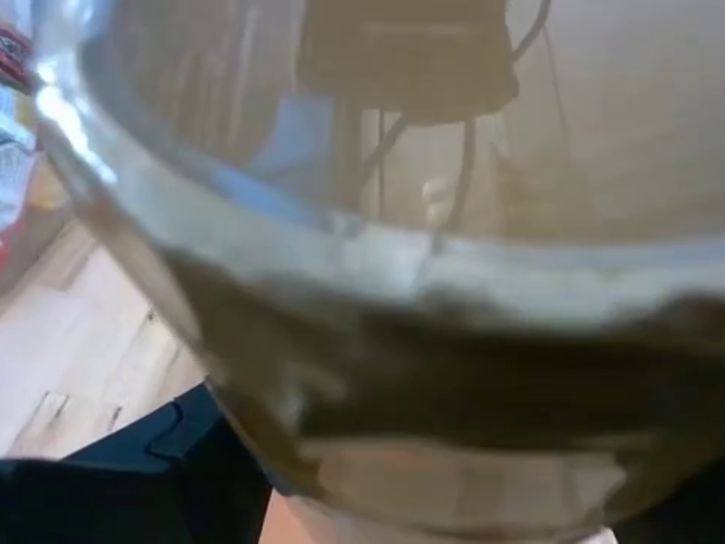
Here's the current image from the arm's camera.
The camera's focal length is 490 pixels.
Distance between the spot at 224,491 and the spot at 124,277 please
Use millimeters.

That's roughly 311 millimetres.

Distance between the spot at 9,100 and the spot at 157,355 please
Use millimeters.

That's roughly 178 millimetres.

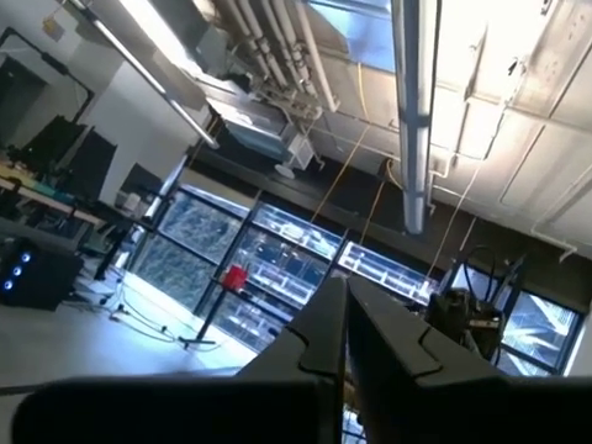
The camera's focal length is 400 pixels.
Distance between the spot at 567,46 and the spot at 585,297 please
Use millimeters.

That's roughly 3016 millimetres.

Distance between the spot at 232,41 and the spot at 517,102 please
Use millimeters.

That's roughly 2718 millimetres.

